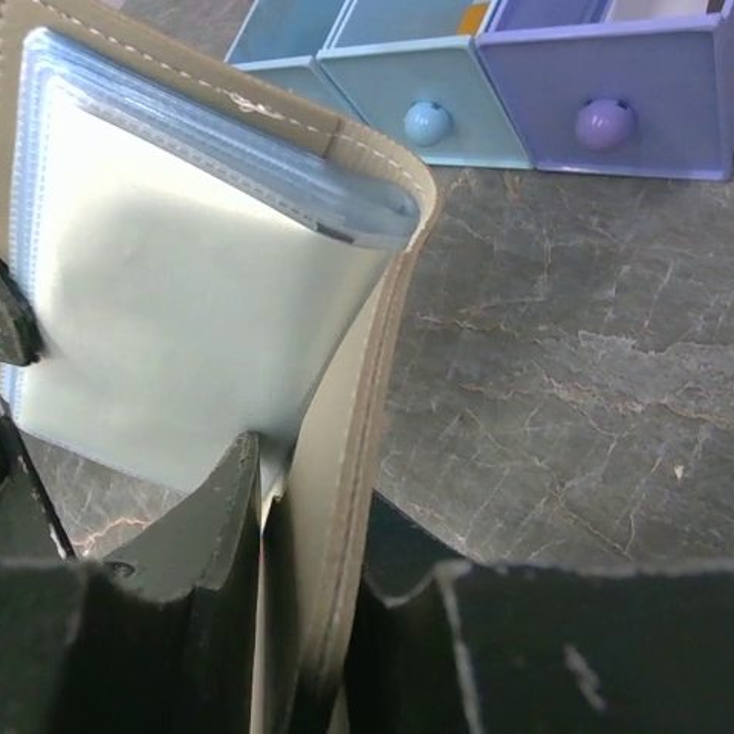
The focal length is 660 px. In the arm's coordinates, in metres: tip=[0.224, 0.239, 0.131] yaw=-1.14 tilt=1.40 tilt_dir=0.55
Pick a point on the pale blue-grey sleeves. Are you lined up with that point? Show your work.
Pale blue-grey sleeves: at (168, 306)
Spot straight below the gripper: (286, 443)
Offset right in the image: about 0.002 m
Offset up in the image: about 0.013 m
Image right, in the arm's axes = (cos(yaw), sin(yaw)) = (cos(-1.14), sin(-1.14)) = (0.418, -0.909)
Image up, in the arm's axes = (-sin(yaw), cos(yaw)) = (0.909, 0.418)
Move = offset right * image right + offset up * image up = 0.002 * (0.418, -0.909) + 0.013 * (0.909, 0.418) = (0.013, 0.004) m
New position = tip + move = (0.224, 0.239) + (0.013, 0.004) = (0.237, 0.243) m
Distance to move = sqrt(0.013^2 + 0.004^2) = 0.014 m
Lined up (within 0.02 m)? 0.014 < 0.02, so yes
